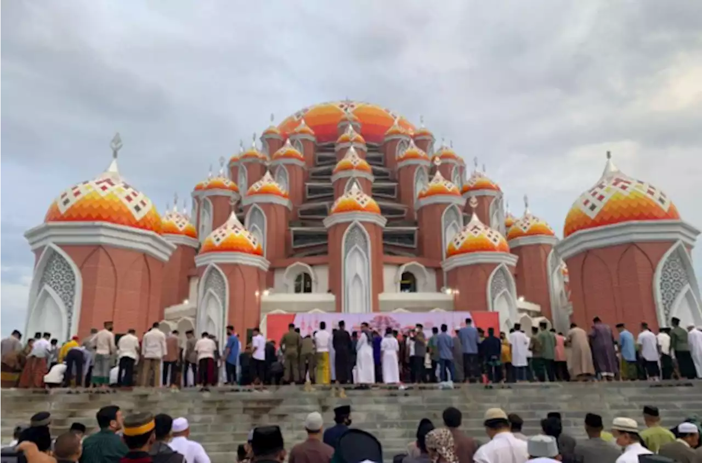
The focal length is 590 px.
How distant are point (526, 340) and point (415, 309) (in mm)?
10630

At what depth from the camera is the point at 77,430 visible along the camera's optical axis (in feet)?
17.3

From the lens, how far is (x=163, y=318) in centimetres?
2528

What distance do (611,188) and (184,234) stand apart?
772 inches

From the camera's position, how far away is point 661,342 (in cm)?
1227

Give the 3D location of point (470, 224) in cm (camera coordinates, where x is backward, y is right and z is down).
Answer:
(-2434, 499, -27)

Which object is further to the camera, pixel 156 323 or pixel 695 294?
pixel 695 294

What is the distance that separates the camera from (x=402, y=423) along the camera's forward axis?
31.3ft

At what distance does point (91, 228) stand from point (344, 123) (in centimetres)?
2123

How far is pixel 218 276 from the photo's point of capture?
22078 mm

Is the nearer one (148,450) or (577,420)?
(148,450)

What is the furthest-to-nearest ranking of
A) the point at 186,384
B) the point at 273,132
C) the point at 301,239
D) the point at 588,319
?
the point at 273,132, the point at 301,239, the point at 588,319, the point at 186,384

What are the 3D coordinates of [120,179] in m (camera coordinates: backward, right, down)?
(-17.70, -6.98, -1.58)

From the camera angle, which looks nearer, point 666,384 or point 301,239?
point 666,384

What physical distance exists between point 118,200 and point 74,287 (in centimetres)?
265

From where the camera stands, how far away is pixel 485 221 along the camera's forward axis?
3077 cm

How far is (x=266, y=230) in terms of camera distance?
90.0 ft

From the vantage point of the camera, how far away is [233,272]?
22.1 m

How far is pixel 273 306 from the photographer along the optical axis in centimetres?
2308

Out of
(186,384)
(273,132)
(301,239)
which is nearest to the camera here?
(186,384)

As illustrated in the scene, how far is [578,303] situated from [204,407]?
11863mm

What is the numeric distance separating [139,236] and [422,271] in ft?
44.8

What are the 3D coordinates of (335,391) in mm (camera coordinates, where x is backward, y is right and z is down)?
(-10648, -275, 2905)
